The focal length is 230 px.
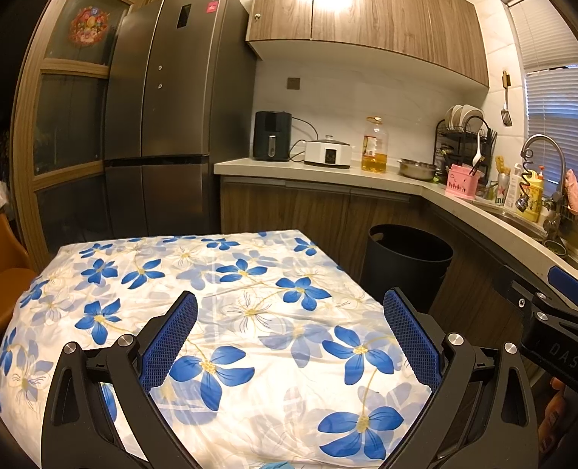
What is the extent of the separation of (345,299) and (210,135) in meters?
0.90

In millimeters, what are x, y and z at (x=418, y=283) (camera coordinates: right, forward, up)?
(269, 419, -105)

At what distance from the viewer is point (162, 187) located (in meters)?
0.96

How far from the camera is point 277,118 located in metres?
1.23

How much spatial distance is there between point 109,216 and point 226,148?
864 mm

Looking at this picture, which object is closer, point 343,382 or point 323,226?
point 343,382

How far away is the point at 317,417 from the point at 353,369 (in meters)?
0.09

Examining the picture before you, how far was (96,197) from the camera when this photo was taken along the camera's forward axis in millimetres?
1025

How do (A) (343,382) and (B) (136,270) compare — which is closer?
(A) (343,382)

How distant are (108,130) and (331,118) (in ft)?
4.58

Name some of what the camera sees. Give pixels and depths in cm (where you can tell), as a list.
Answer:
- tall fridge (168, 113): 83.1 cm
- orange chair (6, 283)

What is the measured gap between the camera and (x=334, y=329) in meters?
0.33

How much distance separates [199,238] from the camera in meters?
0.60

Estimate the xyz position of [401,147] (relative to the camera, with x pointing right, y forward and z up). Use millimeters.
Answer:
(778, 1382, 603)

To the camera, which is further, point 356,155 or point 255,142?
point 356,155

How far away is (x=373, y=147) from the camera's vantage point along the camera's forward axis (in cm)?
121.1

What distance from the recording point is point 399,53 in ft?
2.83

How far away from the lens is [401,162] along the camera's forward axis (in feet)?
4.19
